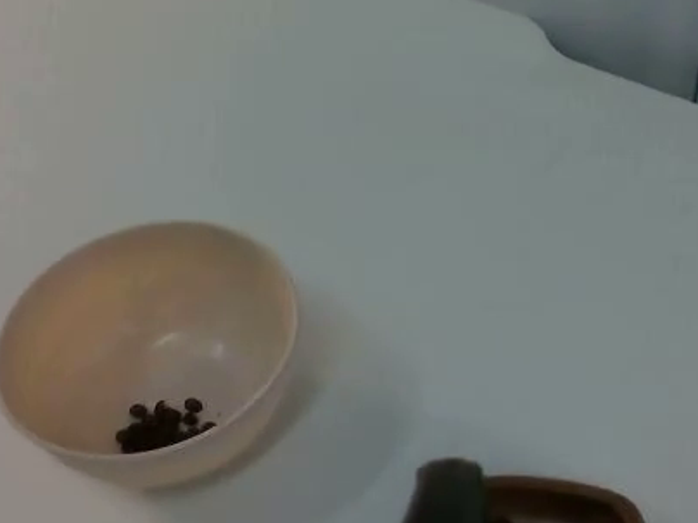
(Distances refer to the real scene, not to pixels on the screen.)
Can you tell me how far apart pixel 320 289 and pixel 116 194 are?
16.4 cm

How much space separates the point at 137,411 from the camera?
1.847 ft

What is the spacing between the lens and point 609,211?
0.64 metres

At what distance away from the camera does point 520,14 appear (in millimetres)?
780

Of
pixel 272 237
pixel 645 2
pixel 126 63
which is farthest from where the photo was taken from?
pixel 126 63

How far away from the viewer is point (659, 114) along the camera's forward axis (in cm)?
69.8

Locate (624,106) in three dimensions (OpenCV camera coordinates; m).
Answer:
(0.188, -0.106, 0.708)

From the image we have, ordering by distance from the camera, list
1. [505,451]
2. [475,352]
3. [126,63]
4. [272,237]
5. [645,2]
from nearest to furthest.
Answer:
[505,451] < [475,352] < [272,237] < [645,2] < [126,63]

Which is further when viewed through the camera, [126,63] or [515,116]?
[126,63]

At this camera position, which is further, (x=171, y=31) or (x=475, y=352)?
(x=171, y=31)

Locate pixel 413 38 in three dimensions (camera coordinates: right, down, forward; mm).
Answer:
(48, -167, 782)

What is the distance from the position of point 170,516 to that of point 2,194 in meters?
0.28

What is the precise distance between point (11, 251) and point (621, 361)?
373 millimetres

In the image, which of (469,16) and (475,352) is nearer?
(475,352)

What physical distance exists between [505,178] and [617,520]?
26.3 cm

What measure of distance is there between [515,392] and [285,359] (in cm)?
13.2

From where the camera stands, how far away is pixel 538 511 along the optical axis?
0.49m

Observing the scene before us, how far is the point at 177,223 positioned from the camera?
563 millimetres

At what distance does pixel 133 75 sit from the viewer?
78.0 cm

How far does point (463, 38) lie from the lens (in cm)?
77.7

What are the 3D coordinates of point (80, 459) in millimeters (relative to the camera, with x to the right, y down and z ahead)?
(-117, 87, 475)

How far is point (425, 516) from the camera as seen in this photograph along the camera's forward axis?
0.10 m

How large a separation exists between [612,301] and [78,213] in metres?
0.34
